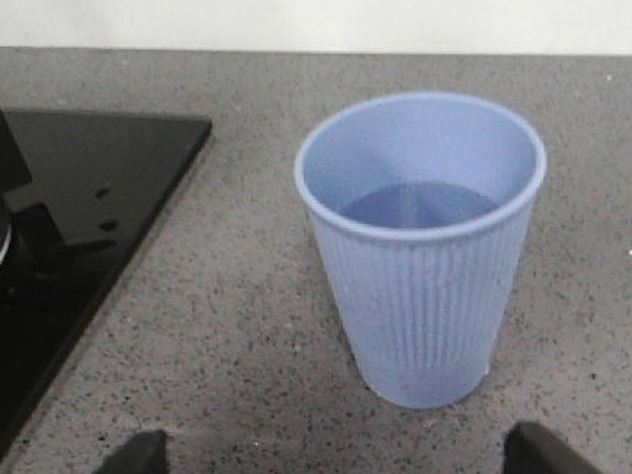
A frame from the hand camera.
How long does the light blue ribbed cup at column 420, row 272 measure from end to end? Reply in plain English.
Maybe 4.4 in.
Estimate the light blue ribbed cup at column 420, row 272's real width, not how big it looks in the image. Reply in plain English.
Around 2.9 in across.
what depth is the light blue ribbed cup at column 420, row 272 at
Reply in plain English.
I'd say 8.6 in.
